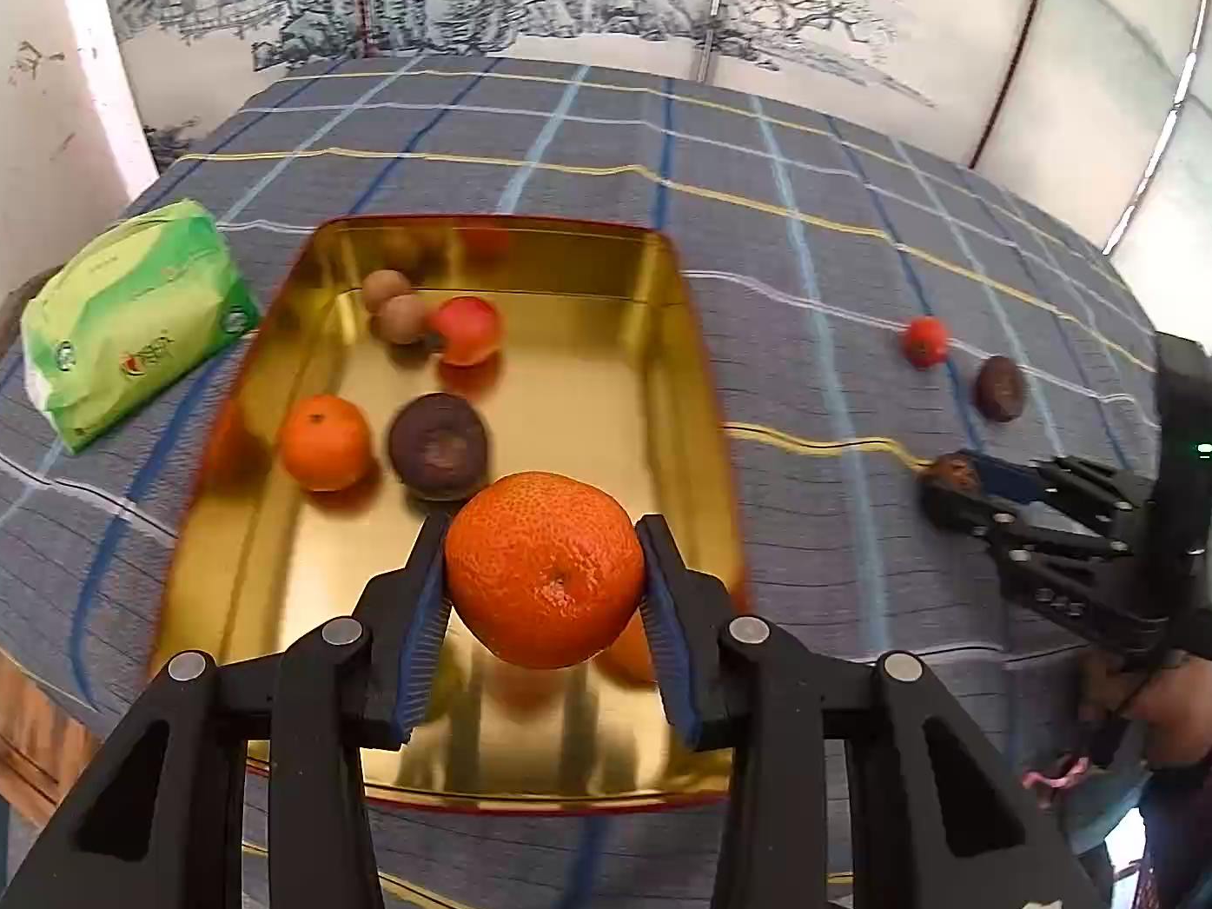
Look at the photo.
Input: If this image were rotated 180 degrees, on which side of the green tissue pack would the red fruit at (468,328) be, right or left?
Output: left
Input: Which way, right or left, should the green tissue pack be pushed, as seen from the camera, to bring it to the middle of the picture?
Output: right
